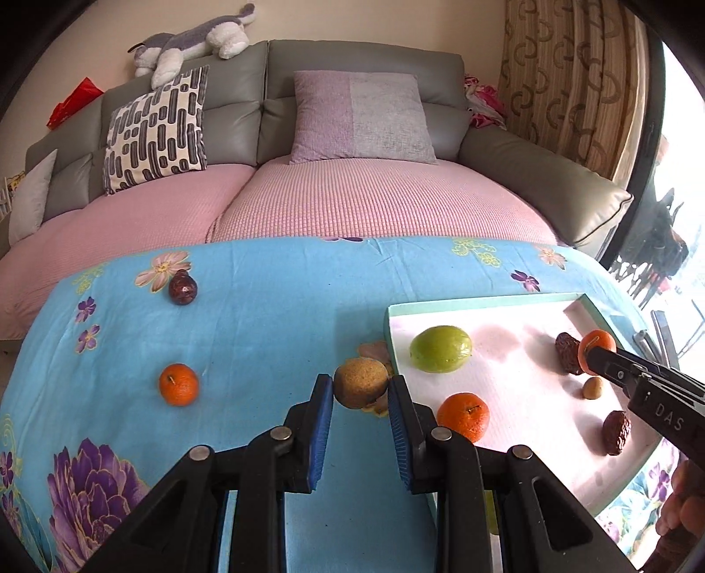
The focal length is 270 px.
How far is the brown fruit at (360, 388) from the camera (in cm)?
12.2
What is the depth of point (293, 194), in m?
0.470
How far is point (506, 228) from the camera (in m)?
0.464
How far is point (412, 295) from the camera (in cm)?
28.9
